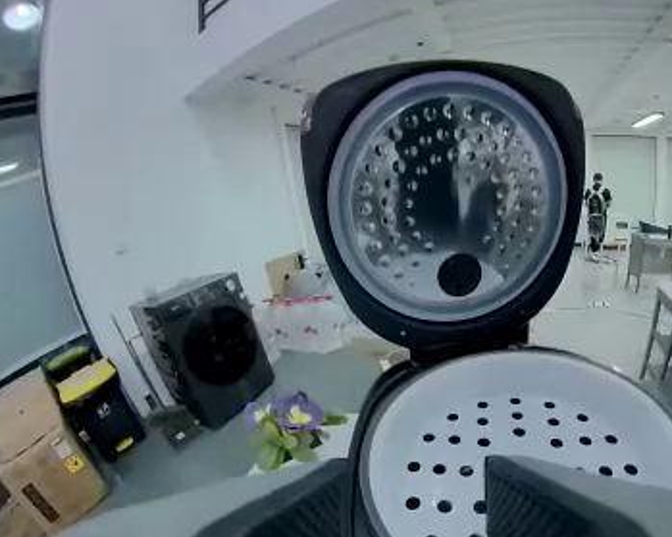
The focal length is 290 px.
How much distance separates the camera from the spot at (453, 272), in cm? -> Roughly 26.8 cm.
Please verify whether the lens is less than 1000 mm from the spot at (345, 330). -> Nope.
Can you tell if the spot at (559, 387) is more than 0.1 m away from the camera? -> Yep.
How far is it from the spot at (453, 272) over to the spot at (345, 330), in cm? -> Roughly 242.8 cm.
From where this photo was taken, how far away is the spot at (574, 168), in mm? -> Roughly 210 mm.
